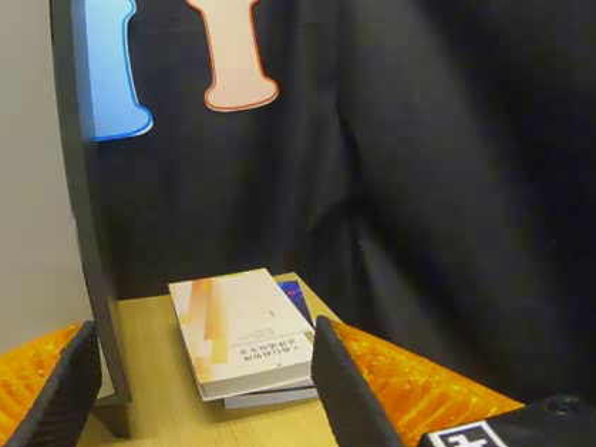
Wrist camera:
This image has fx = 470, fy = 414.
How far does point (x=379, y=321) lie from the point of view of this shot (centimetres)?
approx. 107.4 centimetres
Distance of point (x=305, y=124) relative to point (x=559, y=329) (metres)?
approx. 0.756 metres
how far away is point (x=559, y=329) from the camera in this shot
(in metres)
approx. 0.743 metres
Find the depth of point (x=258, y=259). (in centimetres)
approx. 106.6 centimetres
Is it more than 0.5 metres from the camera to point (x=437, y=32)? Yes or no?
yes
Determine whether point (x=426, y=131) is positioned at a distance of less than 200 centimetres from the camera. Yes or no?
yes
